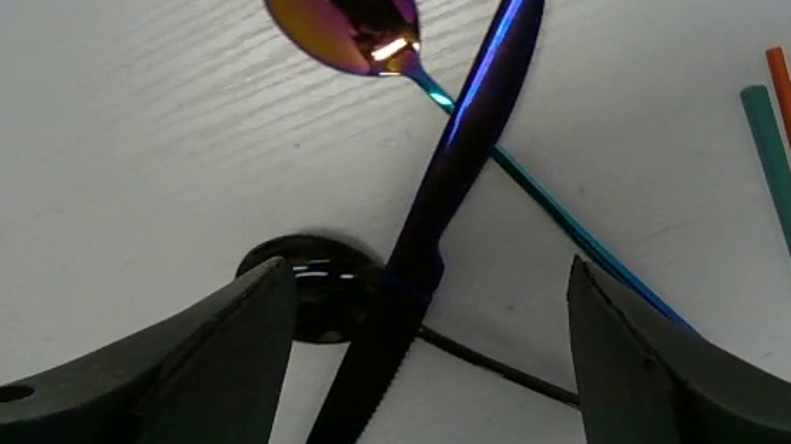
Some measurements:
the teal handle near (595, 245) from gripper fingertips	10 centimetres.
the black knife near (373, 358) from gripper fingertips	10 centimetres.
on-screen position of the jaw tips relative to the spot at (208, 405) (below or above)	Above.
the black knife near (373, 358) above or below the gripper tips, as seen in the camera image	Below.
